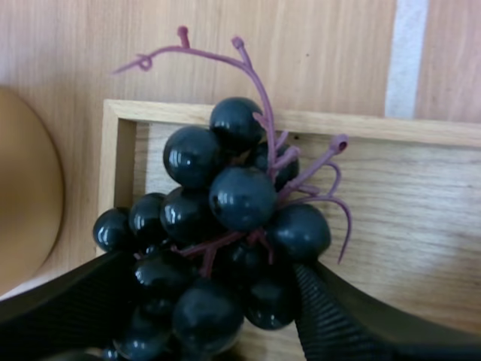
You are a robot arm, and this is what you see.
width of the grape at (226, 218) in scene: 2.0 cm
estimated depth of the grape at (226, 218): 8.3 cm
